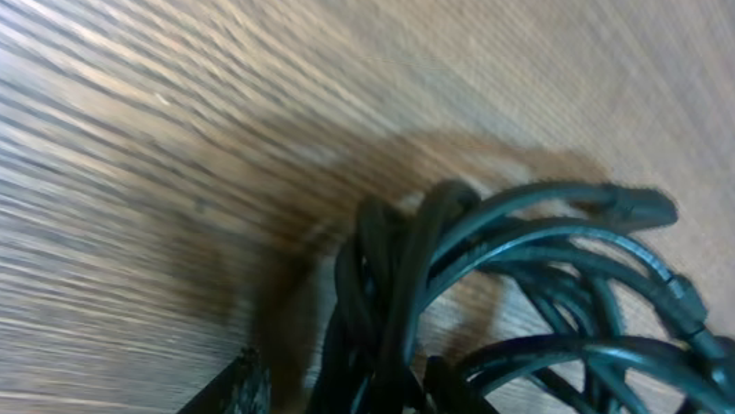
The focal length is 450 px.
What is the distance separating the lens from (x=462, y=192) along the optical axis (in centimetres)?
11.4

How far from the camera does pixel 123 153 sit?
85mm

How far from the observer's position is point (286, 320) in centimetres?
11.3

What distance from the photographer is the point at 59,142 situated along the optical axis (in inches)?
3.11

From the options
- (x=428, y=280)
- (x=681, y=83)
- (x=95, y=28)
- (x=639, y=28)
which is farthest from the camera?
(x=681, y=83)

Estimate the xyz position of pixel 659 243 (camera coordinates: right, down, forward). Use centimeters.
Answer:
(13.6, 1.7, 21.1)

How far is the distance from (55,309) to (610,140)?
0.590 ft

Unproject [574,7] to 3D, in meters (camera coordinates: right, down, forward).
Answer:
(0.064, -0.062, 0.142)

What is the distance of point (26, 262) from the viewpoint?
0.264 feet

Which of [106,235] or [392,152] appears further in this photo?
[392,152]

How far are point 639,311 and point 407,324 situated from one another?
0.18 meters

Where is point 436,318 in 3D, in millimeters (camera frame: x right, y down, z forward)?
(22, 36, 143)

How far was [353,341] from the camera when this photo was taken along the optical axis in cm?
9.7

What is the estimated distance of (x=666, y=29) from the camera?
171 millimetres

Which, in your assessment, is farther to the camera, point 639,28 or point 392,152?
point 639,28

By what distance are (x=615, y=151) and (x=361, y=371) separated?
13.4 centimetres

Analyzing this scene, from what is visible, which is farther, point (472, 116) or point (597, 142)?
point (597, 142)

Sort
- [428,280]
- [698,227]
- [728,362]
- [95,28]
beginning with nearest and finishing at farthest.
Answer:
1. [95,28]
2. [428,280]
3. [728,362]
4. [698,227]

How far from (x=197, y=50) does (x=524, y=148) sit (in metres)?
0.10

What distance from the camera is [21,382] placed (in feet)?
0.28

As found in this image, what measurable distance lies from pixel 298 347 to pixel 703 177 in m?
0.21

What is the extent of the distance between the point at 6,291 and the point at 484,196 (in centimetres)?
12.2

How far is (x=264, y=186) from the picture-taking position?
0.334ft
